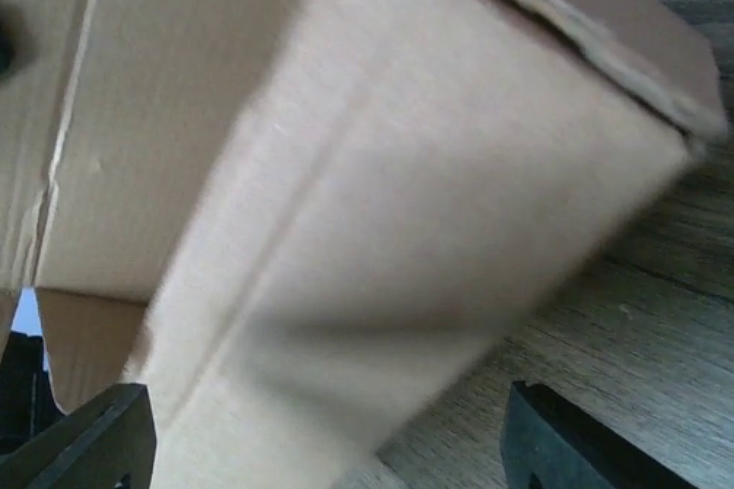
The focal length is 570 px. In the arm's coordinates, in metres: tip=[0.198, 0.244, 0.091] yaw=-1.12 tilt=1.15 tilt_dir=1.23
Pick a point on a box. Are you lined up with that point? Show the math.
Box: at (333, 110)
Going straight down, the gripper lands at: (614, 401)
Offset right in the image ≈ 0.028 m (measured in the arm's xy plane; from this camera angle, the point appears left of the landing spot)
Offset up in the image ≈ 0.040 m
Image right, in the arm's axes = (cos(yaw), sin(yaw)) = (cos(-1.12), sin(-1.12)) = (0.436, -0.900)
Image up, in the arm's axes = (-sin(yaw), cos(yaw)) = (0.900, 0.436)
Move = offset right × image right + offset up × image up = 0.028 × (0.436, -0.900) + 0.040 × (0.900, 0.436) = (0.048, -0.008) m
New position = tip + move = (0.198, 0.244) + (0.048, -0.008) = (0.246, 0.236) m
Length of the move = √(0.048² + (-0.008)²) = 0.049 m
Lined up (within 0.02 m)? 0.049 ≥ 0.02, so no
